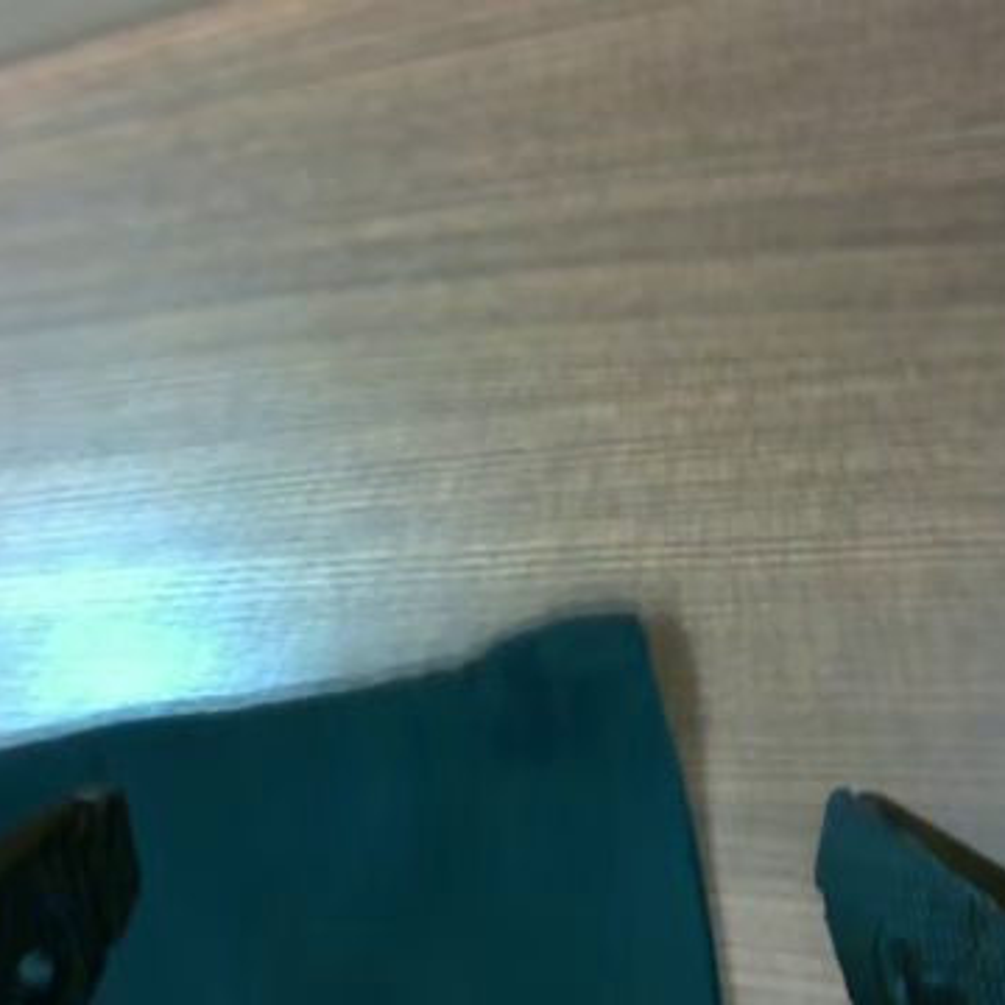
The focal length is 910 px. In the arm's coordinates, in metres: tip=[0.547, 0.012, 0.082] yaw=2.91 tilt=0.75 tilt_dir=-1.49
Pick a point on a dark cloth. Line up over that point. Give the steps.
Dark cloth: at (420, 847)
Where the gripper would land: (604, 797)
Offset right in the image ≈ -0.039 m
Offset up in the image ≈ -0.010 m
Image right, in the arm's axes = (cos(yaw), sin(yaw)) = (cos(2.91), sin(2.91)) = (-0.973, 0.230)
Image up, in the arm's axes = (-sin(yaw), cos(yaw)) = (-0.230, -0.973)
Move = offset right × image right + offset up × image up = -0.039 × (-0.973, 0.230) + (-0.010) × (-0.230, -0.973) = (0.040, 0.001) m
Goal = tip + move = (0.547, 0.012) + (0.040, 0.001) = (0.587, 0.013) m
Length of the move = √(0.040² + 0.001²) = 0.040 m
Already lined up (within 0.02 m)? 0.040 ≥ 0.02, so no
